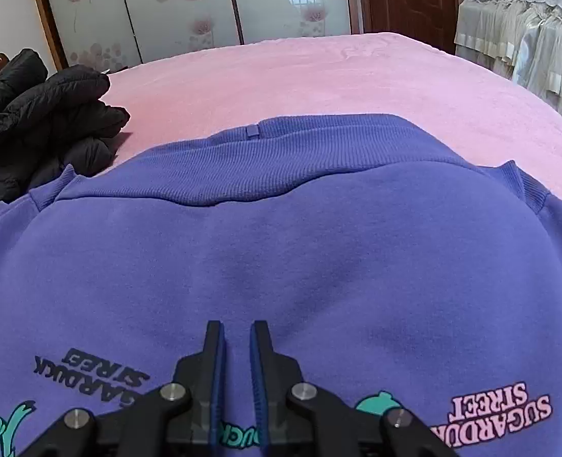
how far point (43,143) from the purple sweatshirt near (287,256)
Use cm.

32.8 centimeters

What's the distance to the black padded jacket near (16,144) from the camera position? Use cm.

23.5 centimeters

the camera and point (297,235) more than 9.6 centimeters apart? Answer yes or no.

yes

